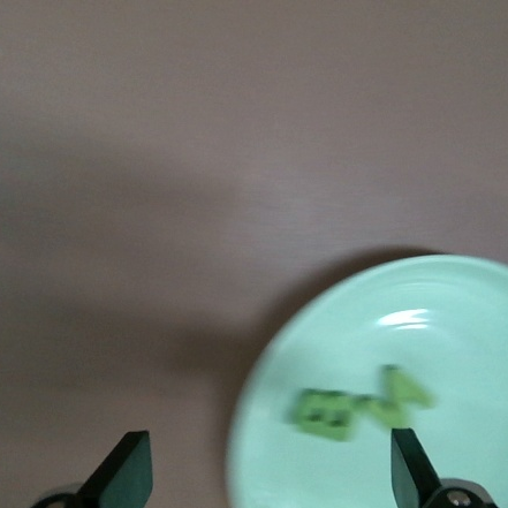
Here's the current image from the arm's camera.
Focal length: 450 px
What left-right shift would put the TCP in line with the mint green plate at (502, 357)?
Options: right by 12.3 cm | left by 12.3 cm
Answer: right by 12.3 cm
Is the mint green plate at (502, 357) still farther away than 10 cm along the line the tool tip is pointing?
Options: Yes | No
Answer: No
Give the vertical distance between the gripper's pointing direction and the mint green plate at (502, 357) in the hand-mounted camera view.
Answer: up by 0.7 cm
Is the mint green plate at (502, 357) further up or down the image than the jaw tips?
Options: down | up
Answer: up
